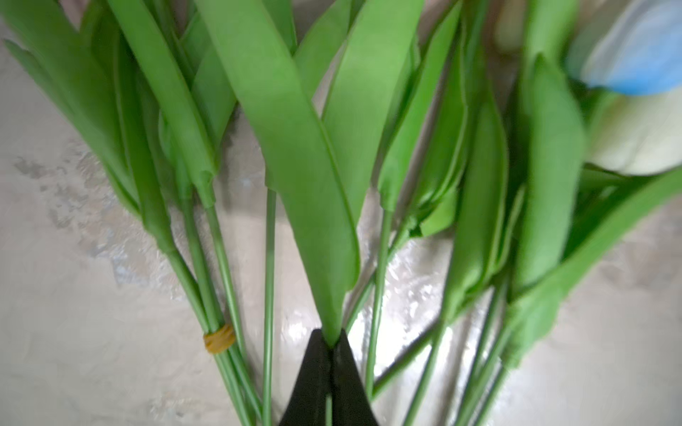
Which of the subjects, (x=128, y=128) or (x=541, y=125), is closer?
(x=541, y=125)

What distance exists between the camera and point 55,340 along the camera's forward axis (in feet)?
0.513

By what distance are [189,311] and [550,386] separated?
234mm

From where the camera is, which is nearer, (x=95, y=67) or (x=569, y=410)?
(x=95, y=67)

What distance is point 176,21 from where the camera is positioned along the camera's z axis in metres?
0.125

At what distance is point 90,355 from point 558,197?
0.272 m

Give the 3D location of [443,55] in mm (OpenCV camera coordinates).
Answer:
(55, -67, 114)

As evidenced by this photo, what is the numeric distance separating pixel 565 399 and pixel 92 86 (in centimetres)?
30.9

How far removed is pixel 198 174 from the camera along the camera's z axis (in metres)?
0.116

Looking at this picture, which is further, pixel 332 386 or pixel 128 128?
pixel 128 128

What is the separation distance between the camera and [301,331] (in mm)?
150

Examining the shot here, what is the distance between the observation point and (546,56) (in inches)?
3.58

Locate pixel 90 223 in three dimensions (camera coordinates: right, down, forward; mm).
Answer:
(-143, 10, 144)

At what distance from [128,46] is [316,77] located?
3.50 inches

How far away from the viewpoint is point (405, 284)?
0.473 feet

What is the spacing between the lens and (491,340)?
144mm

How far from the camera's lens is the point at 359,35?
0.324 feet
